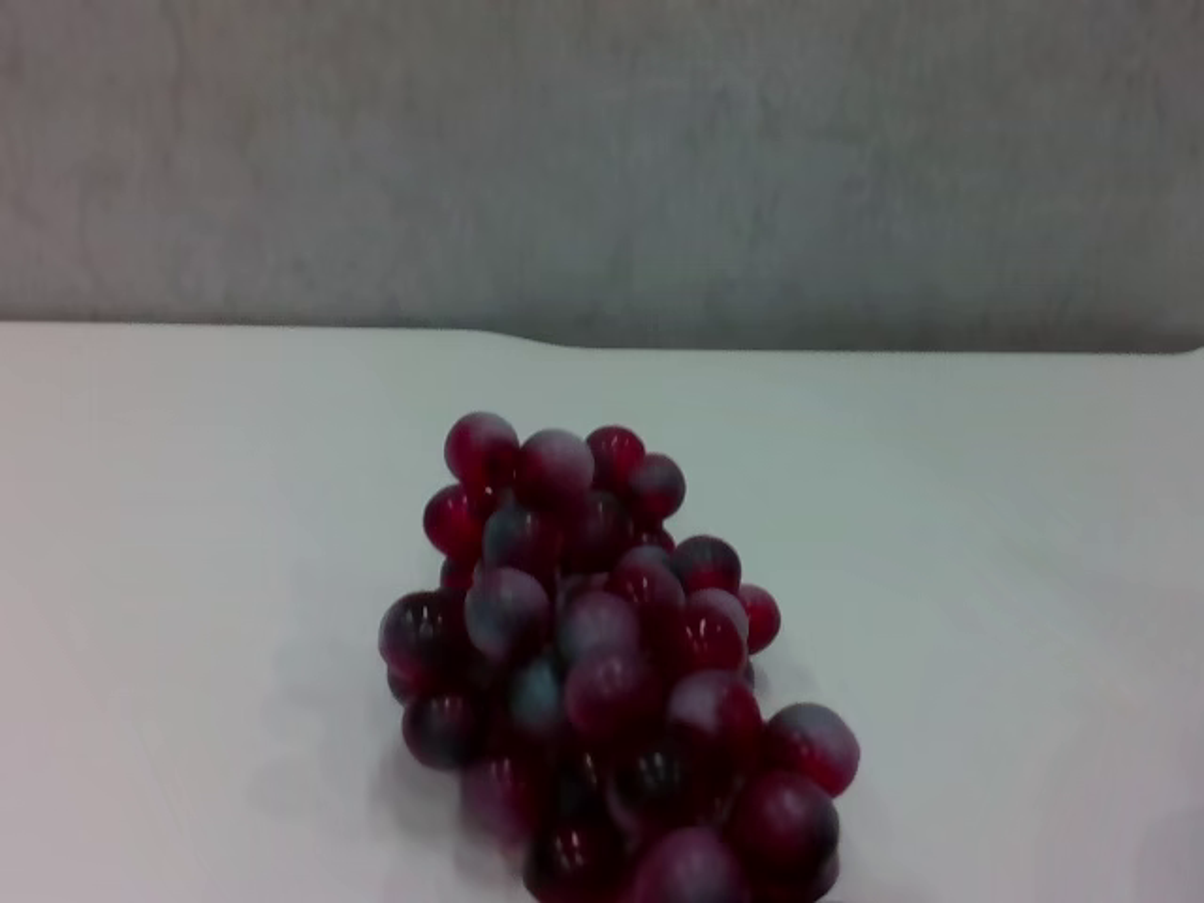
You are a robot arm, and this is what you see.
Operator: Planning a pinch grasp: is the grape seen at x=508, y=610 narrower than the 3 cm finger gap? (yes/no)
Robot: yes
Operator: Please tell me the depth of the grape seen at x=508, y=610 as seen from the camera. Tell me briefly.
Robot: Roughly 24.5 cm.
